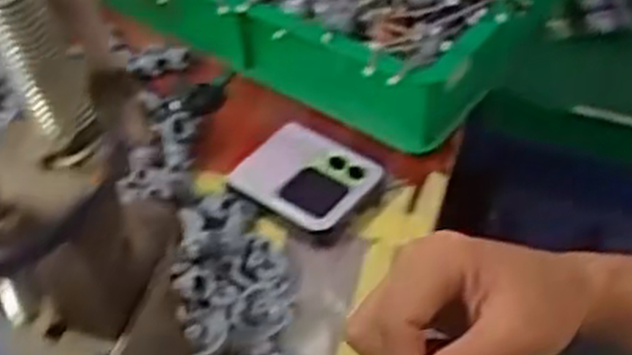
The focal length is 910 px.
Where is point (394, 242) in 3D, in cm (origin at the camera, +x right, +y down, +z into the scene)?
(5.4, 4.5, 63.0)

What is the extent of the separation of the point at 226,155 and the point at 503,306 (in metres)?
0.387

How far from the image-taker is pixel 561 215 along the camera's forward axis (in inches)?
44.86

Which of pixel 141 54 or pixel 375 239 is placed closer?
pixel 375 239

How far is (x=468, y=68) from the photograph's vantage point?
2.233ft

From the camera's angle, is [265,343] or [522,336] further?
[265,343]

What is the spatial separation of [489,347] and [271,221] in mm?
270

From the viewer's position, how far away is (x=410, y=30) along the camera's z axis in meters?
0.669

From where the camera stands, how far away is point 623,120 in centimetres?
110.5

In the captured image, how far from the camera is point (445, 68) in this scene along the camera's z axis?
0.643 meters

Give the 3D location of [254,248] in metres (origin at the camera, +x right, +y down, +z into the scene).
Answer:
(-0.040, 0.046, 0.591)

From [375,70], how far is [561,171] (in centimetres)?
53.0

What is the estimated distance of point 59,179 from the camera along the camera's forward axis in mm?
238

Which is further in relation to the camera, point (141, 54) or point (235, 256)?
point (141, 54)

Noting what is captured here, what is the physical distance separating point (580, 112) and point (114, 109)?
95.6 centimetres

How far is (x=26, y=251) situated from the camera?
22.5 cm

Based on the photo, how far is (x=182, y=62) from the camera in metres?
0.768

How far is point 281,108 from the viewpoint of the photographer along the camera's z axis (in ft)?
2.419

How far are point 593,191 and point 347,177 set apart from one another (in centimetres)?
56.5

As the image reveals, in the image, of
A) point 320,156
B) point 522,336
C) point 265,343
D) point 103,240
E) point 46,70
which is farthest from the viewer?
point 320,156

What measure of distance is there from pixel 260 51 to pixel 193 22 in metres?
0.091

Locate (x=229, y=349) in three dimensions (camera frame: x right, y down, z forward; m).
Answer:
(-0.052, 0.103, 0.547)

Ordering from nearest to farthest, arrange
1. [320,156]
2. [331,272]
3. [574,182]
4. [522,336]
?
[522,336]
[331,272]
[320,156]
[574,182]
